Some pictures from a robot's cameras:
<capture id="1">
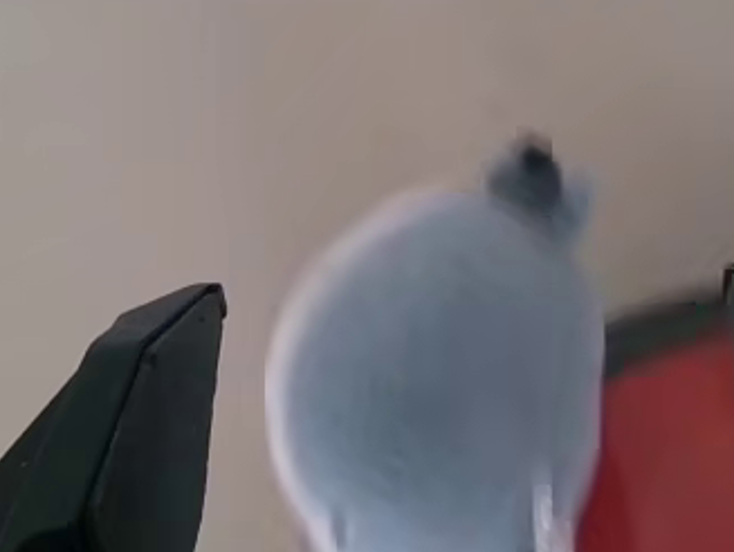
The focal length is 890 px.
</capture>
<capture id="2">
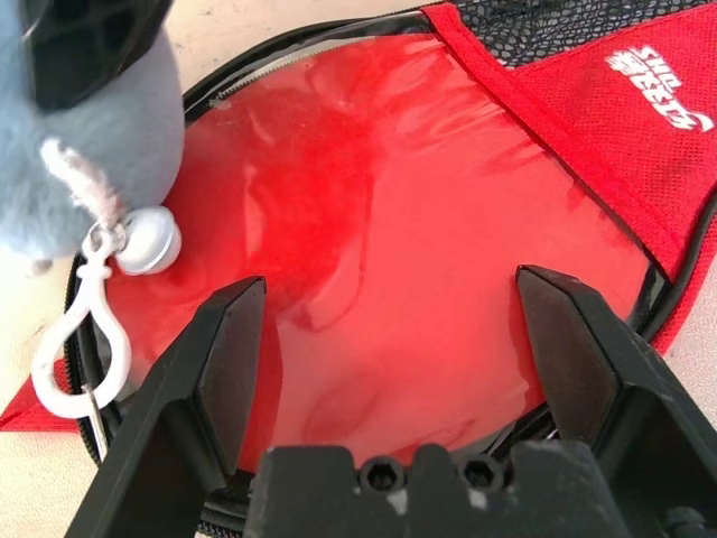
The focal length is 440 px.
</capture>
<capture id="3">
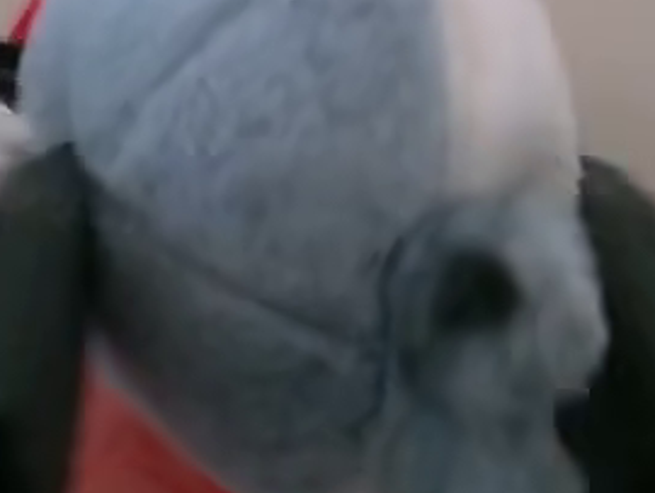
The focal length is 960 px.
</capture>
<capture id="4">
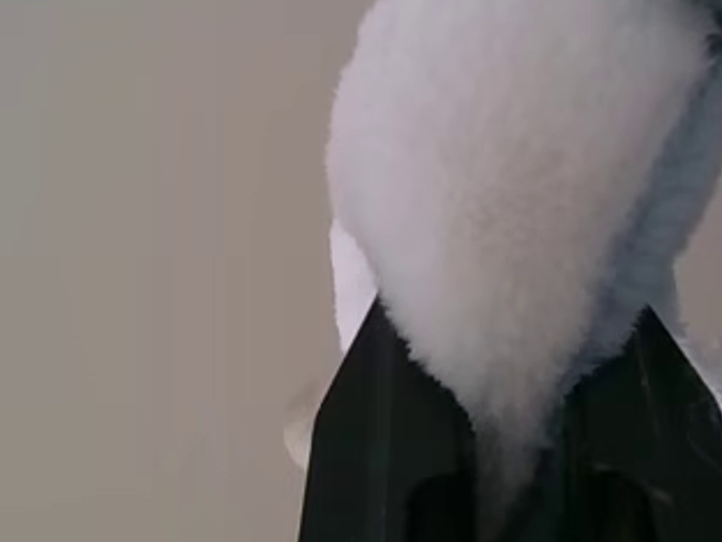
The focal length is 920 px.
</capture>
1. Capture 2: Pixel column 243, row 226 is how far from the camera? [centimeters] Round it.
~15 cm
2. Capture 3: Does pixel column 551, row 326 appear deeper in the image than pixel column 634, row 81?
No
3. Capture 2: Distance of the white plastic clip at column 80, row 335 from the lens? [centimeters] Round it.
~13 cm
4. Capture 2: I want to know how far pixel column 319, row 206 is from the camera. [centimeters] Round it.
~15 cm
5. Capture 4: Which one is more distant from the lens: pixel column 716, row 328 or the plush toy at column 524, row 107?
Pixel column 716, row 328
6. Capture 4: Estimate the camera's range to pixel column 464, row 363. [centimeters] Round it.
~10 cm
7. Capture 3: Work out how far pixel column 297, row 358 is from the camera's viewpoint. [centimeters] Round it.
~10 cm
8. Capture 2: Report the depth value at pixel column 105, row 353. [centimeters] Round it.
~13 cm
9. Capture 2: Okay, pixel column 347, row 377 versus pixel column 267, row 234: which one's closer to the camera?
Pixel column 347, row 377
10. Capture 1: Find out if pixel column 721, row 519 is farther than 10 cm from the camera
Yes
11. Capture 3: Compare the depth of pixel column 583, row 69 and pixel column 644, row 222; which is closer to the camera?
Pixel column 644, row 222
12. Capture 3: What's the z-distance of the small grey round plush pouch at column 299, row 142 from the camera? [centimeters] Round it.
~10 cm
